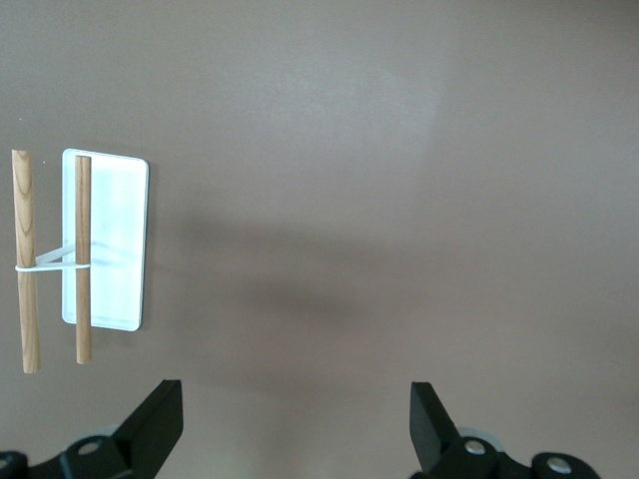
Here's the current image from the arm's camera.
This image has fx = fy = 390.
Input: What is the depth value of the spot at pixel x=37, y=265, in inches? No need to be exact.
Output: 16 in
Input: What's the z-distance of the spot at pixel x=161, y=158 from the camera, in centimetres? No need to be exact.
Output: 50 cm
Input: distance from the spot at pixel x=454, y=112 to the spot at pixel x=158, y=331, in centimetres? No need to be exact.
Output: 50 cm
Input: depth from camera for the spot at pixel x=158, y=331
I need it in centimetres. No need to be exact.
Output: 55 cm
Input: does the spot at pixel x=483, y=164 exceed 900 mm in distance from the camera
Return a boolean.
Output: False
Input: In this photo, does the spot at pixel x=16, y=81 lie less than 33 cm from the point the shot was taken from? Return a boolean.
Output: False
